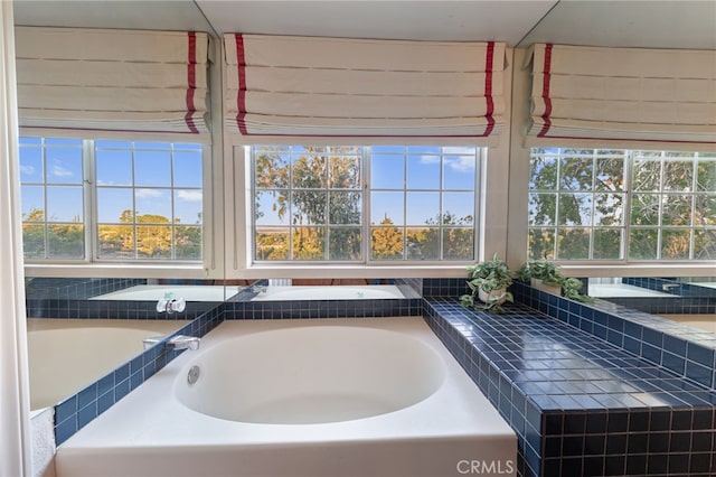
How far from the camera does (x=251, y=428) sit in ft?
2.64

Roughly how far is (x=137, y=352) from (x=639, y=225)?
1985 millimetres

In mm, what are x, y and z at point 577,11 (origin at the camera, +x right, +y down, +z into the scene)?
(1041, -1073, 1292)

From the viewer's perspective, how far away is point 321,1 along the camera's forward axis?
4.28 feet

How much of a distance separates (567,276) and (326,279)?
128 cm

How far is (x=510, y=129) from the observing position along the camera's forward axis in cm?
166

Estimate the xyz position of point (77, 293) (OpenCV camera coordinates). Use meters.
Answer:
(-1.12, 0.22, 1.09)

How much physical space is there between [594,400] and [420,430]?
1.50ft

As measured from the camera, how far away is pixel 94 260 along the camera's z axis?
47.2 inches

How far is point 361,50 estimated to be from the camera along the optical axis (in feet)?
4.98

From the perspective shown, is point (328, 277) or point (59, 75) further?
point (328, 277)

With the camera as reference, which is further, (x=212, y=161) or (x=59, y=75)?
(x=212, y=161)

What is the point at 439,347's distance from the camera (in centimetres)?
131

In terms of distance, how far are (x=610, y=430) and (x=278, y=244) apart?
5.38 feet

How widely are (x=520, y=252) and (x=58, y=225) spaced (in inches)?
87.5

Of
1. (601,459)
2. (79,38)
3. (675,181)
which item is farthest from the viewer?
(79,38)

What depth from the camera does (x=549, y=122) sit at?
148 centimetres

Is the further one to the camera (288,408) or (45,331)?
(288,408)

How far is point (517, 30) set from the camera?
4.88 ft

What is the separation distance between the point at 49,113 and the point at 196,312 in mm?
980

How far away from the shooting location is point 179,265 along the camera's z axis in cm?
152

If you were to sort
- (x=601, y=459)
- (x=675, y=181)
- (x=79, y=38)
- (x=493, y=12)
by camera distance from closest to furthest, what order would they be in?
(x=601, y=459), (x=675, y=181), (x=79, y=38), (x=493, y=12)

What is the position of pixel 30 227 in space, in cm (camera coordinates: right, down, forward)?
(-104, -3, 87)
